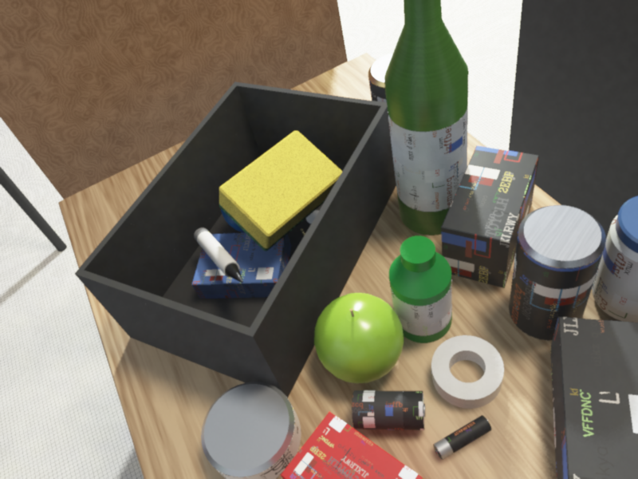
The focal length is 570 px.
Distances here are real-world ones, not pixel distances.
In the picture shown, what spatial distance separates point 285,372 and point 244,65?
56.4 cm

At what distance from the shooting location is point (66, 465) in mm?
1207

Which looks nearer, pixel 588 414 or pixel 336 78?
pixel 588 414

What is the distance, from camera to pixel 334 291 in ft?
1.928

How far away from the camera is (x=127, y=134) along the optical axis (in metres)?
0.886

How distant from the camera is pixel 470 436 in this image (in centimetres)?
47.5

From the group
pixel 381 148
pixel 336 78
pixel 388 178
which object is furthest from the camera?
pixel 336 78

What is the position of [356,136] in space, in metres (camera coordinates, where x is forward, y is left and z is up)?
(0.657, -0.043, 0.119)

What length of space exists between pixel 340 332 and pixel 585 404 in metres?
0.200

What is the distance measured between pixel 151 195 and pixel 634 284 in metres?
0.464

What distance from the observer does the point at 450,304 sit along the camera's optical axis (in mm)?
530

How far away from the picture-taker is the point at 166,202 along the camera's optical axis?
61.4 cm

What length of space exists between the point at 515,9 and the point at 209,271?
1.792 m

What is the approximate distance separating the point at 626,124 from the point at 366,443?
0.754m

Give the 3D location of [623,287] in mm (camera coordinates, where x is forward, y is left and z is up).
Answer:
(490, -263, -41)

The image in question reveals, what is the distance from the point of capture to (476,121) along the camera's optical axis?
1649 mm

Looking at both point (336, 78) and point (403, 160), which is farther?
point (336, 78)

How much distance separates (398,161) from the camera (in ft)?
1.884

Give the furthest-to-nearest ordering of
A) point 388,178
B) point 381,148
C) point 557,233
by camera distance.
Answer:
point 388,178 > point 381,148 > point 557,233

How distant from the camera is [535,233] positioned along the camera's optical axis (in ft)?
1.509

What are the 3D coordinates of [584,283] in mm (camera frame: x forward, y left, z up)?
(459, -215, -35)

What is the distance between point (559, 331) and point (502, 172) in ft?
0.581

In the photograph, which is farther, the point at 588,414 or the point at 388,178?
the point at 388,178
